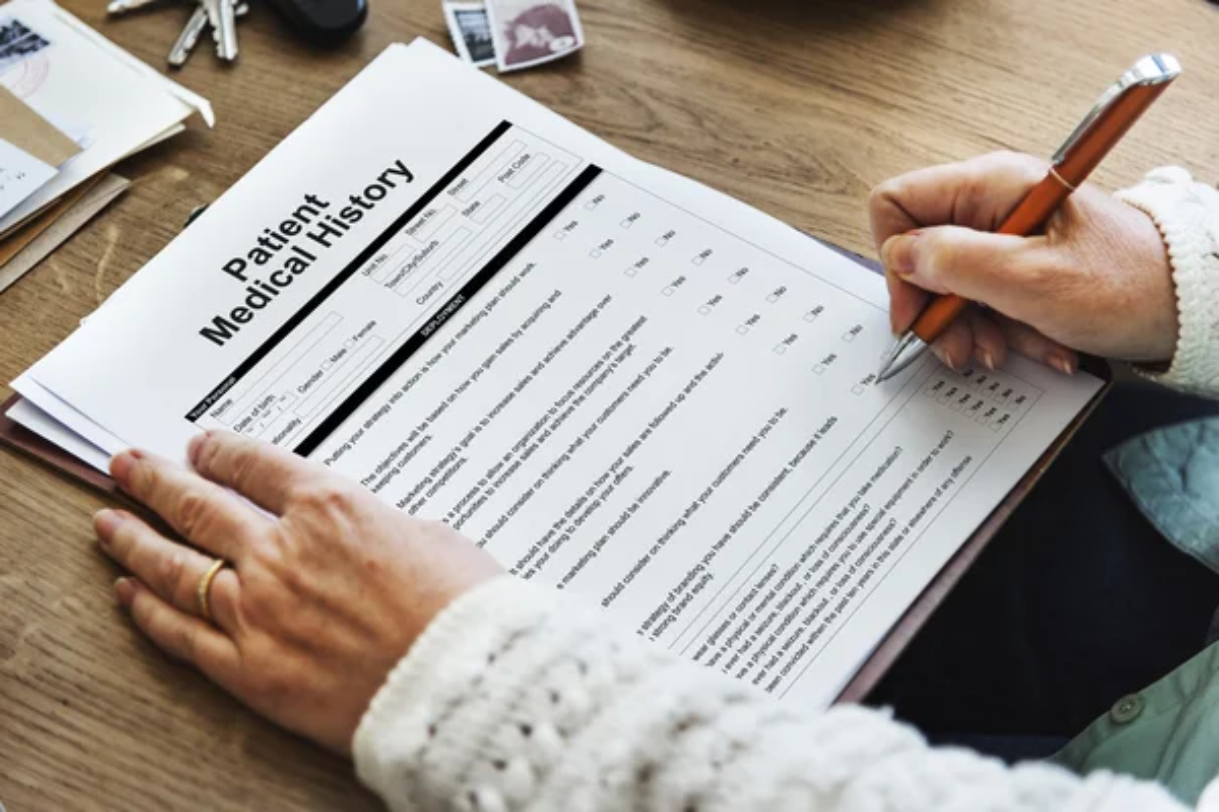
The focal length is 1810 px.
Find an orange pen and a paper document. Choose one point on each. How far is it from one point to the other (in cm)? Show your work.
Orange pen: pixel (1051, 187), depth ≈ 56.4 cm
Paper document: pixel (567, 374), depth ≈ 57.7 cm
Difference across the image ≈ 16.2 cm
Depth difference = 57.7 - 56.4 = 1.3 cm
Straight-line distance = sqrt(difference across the image^2 + depth difference^2) = sqrt(16.2^2 + 1.3^2) = 16.3 cm
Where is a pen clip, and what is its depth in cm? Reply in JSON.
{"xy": [1120, 88], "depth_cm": 53.0}
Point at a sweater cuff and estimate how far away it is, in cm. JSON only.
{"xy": [441, 681], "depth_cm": 49.2}
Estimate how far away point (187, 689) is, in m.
0.54
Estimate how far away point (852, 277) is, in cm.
60.5
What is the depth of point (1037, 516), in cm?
70.7
